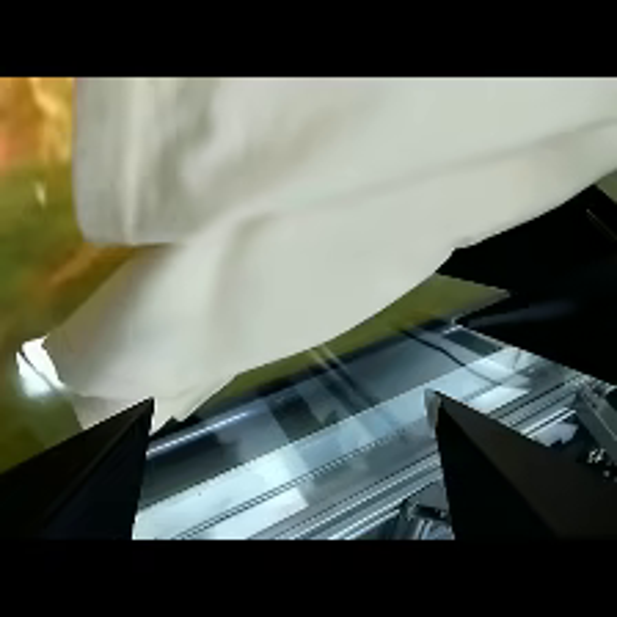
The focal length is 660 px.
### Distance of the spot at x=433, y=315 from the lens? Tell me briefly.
16.8 inches.

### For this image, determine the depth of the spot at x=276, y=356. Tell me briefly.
I'd estimate 13.6 inches.

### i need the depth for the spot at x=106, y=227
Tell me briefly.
10.0 inches or so.

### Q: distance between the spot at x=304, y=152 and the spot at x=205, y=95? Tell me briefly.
2.0 inches

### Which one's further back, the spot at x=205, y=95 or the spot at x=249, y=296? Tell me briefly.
Farther: the spot at x=249, y=296

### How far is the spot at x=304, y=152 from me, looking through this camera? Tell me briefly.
The spot at x=304, y=152 sits about 10.8 inches away.

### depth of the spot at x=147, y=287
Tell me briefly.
10.7 inches.

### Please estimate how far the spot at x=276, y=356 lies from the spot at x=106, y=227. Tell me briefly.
My estimate is 4.9 inches.

